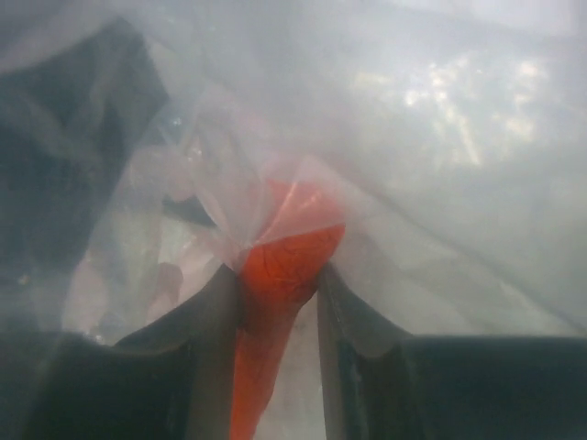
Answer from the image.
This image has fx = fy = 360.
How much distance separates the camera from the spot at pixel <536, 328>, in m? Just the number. 0.151
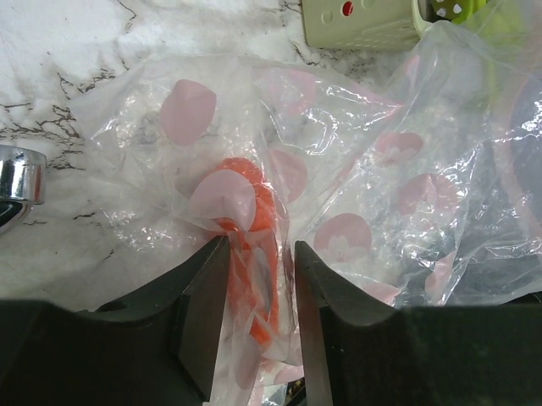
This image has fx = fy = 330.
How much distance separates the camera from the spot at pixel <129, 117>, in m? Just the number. 0.140
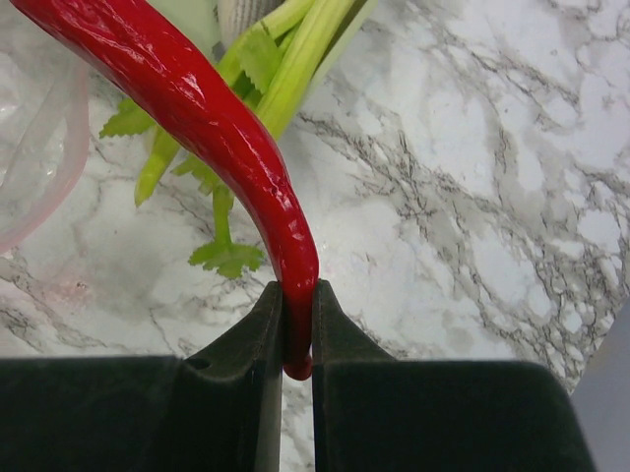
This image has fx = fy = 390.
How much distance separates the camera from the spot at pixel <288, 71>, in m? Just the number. 0.218
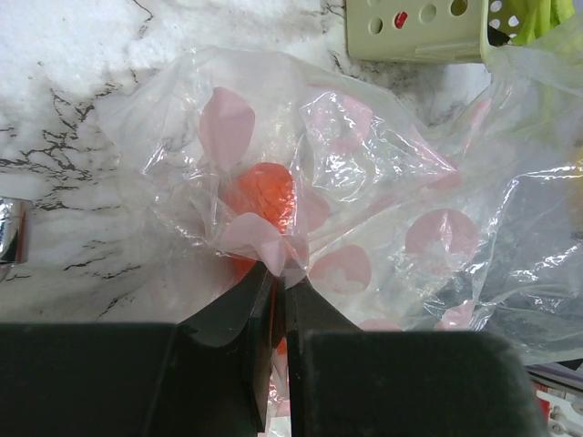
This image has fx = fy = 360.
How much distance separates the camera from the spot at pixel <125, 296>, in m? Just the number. 0.140
